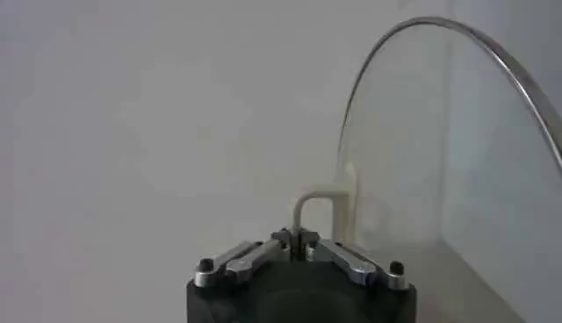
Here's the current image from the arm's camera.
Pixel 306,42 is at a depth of 20 in.
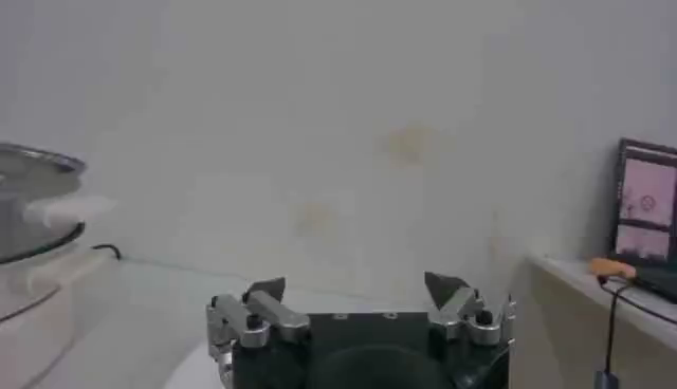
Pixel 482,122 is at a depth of 25 in.
